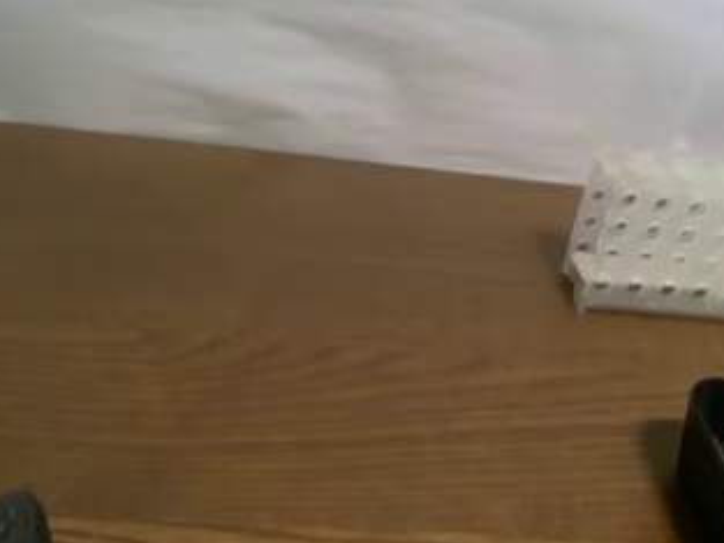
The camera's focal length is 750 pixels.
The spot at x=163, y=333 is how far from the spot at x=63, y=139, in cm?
They're about 27.2 cm apart.
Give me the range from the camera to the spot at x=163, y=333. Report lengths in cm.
40.8 cm, roughly.
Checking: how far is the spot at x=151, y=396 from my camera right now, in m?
Maybe 0.367 m.
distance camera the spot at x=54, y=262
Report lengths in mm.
The camera is 457 mm from the spot at x=54, y=262.
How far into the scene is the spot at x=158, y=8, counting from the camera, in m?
The spot at x=158, y=8 sits about 0.570 m away.
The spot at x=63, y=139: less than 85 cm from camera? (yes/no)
yes
